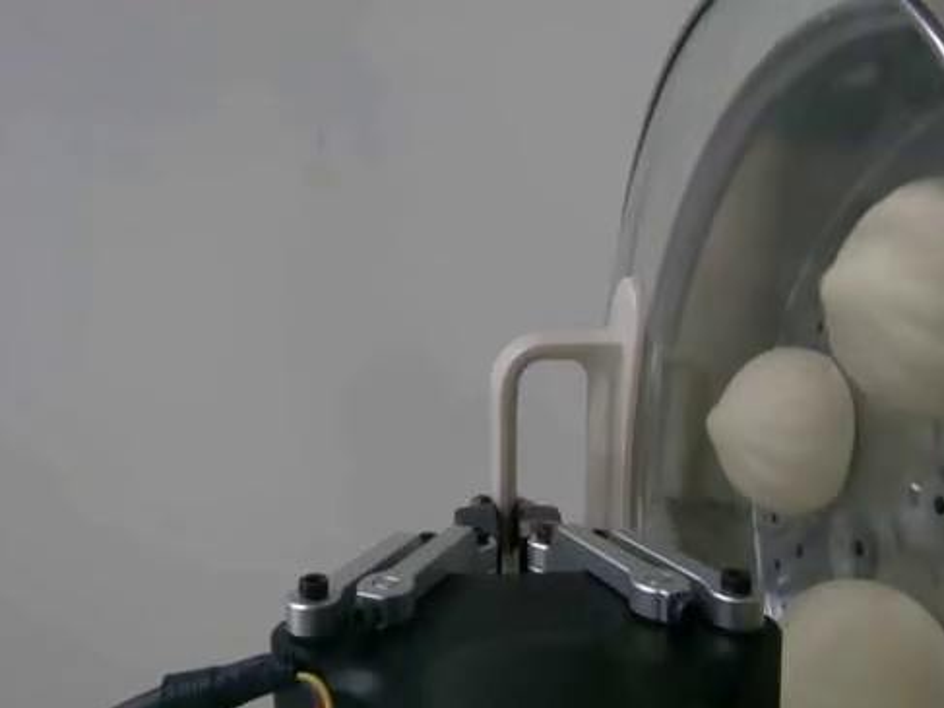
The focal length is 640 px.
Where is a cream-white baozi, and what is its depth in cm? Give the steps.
Location: (782, 416)
Edge pixels: (752, 361), (824, 505)
Size in the image = √((824 − 752)² + (505 − 361)²) = 161 px
Actual size ≈ 7.0 cm
Distance = focal length × actual size ÷ size in the image = 640 × 7.0 ÷ 161 = 27.8 cm
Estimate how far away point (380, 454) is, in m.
0.570
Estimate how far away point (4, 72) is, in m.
0.534
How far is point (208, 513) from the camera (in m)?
0.586
